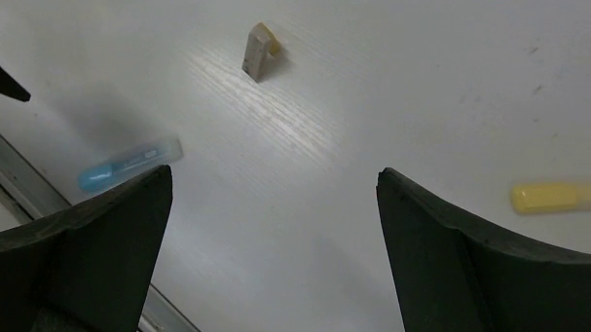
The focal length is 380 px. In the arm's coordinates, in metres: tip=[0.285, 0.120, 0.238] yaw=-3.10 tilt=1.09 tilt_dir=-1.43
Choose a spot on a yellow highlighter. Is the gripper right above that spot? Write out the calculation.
Yellow highlighter: at (550, 197)
Going straight down, the gripper lands at: (328, 193)
Offset right in the picture ≈ 0.187 m
Offset up in the picture ≈ -0.005 m
Picture right, in the arm's axes = (cos(yaw), sin(yaw)) = (cos(-3.10), sin(-3.10)) = (-0.999, -0.042)
Picture up, in the arm's axes = (-sin(yaw), cos(yaw)) = (0.042, -0.999)
Move = offset right · picture right + offset up · picture up = 0.187 · (-0.999, -0.042) + (-0.005) · (0.042, -0.999) = (-0.187, -0.003) m
New position = tip + move = (0.285, 0.120) + (-0.187, -0.003) = (0.098, 0.117) m
Distance to move = √((-0.187)² + (-0.003)²) = 0.187 m
Lined up (within 0.02 m)? 0.187 ≥ 0.02, so no
